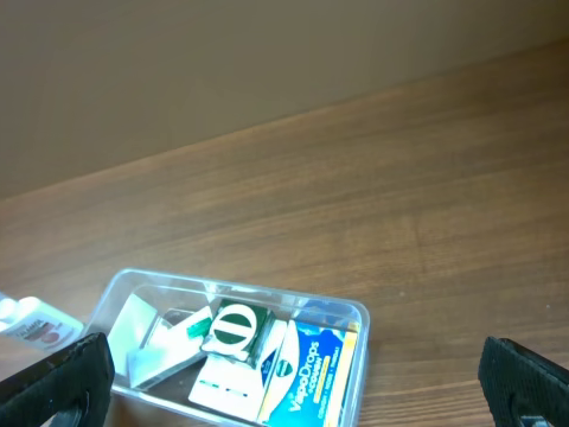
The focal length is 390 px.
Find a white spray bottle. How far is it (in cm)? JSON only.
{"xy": [29, 320], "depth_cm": 48.2}
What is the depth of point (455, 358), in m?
0.41
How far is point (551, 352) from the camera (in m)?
0.39
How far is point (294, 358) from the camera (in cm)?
41.2
